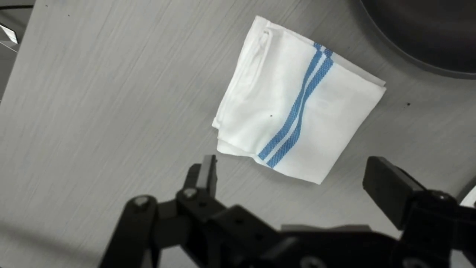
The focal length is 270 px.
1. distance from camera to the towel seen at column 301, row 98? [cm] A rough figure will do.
~30 cm
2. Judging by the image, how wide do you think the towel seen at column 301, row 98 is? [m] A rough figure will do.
~0.16 m
